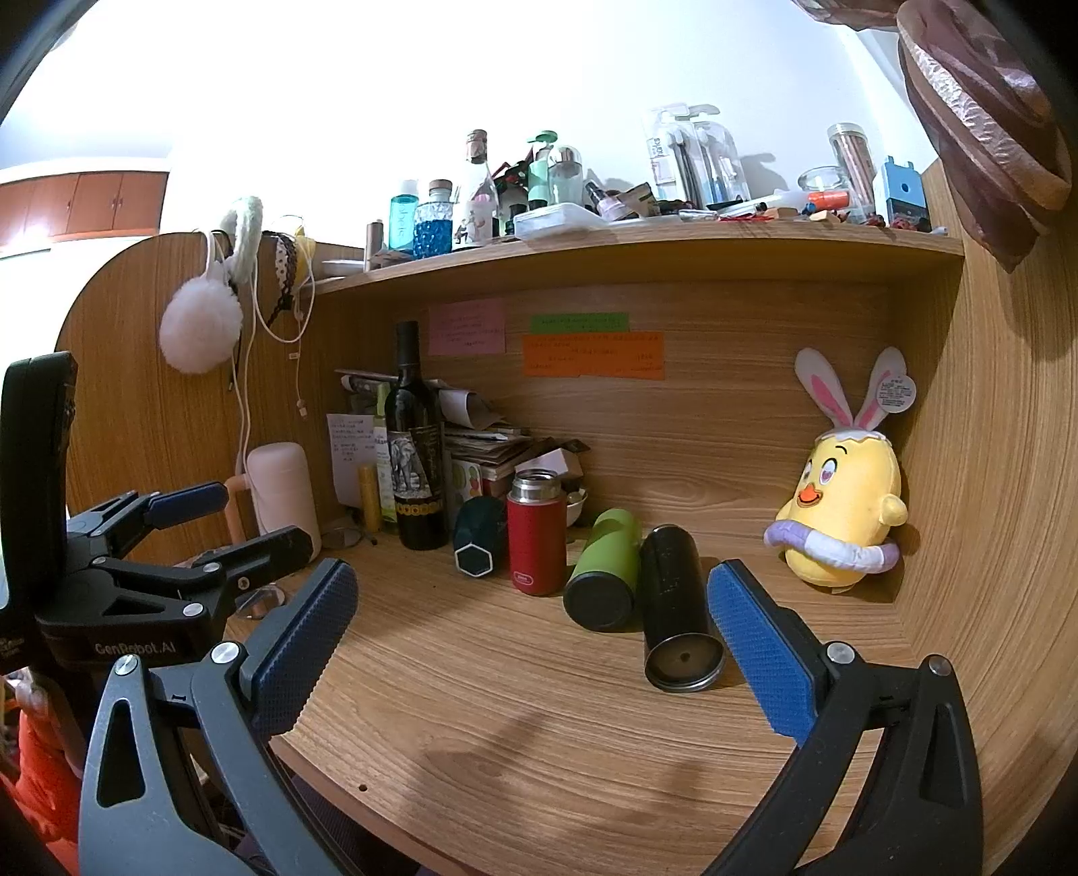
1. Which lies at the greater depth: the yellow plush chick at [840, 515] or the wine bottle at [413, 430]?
the wine bottle
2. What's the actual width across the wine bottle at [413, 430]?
6.7 cm
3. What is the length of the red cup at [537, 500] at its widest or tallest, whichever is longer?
13.2 cm
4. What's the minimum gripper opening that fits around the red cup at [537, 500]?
5.8 cm
